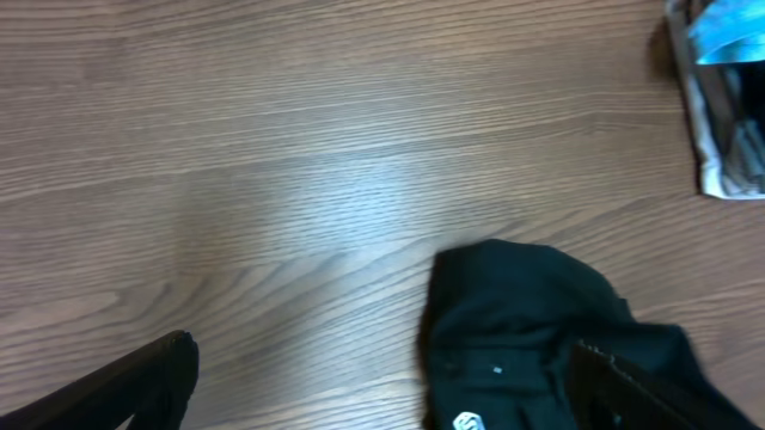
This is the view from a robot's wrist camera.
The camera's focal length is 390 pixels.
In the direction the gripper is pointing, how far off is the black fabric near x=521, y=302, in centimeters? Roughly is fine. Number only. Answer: 20
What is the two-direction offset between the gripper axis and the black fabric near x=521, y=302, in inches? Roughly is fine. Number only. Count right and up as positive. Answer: (5, -6)
